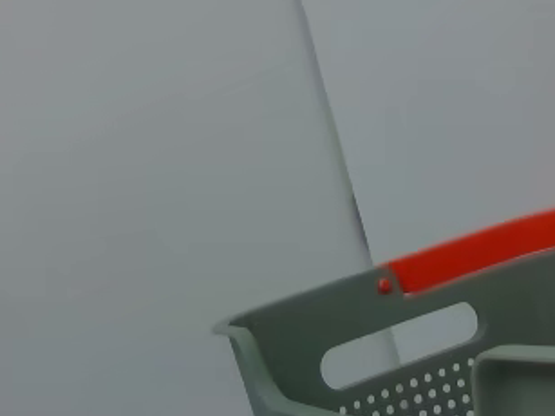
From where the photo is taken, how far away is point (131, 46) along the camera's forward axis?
914 millimetres

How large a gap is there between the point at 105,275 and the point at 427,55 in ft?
1.019

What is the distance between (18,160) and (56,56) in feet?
0.298

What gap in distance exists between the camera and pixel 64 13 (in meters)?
0.895

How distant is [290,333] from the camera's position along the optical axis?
64.7 centimetres

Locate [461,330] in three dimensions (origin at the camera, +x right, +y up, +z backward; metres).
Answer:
(0.154, -0.103, -0.931)

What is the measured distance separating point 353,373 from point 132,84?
0.324m

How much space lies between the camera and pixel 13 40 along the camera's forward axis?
878 mm

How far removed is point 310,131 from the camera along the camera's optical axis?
0.969 meters

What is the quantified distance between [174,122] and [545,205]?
0.323 m

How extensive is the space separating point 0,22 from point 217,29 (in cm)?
18.4

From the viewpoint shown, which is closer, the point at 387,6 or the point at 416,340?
the point at 387,6

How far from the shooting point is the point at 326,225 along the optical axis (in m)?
0.972

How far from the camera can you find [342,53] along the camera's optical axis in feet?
3.037

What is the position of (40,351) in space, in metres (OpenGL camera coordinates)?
(-0.192, -0.116, -0.871)

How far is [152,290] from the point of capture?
2.985 ft

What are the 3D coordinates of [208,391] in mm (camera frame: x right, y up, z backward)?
(-58, -157, -924)

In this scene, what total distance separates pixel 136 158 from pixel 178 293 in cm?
12.0

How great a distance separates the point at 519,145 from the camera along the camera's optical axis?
76.5cm

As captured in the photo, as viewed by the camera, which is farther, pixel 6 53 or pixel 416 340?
pixel 416 340
